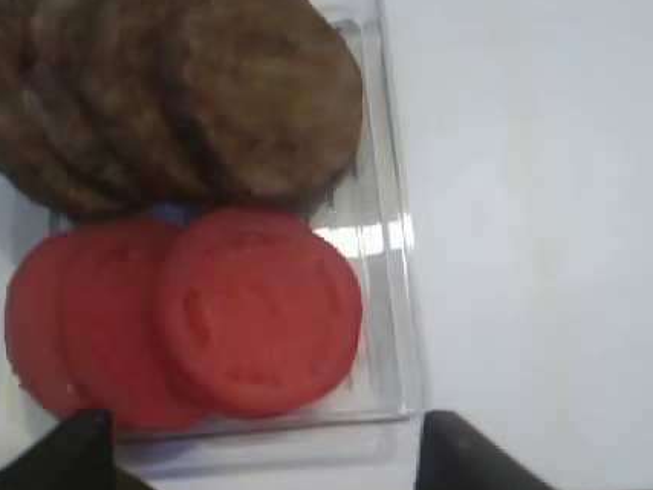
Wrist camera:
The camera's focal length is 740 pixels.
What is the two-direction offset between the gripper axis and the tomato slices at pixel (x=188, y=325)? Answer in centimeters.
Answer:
The gripper should go 3 centimeters left and 4 centimeters down.
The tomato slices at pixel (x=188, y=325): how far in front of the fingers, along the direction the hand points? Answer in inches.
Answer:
Still 6 inches.
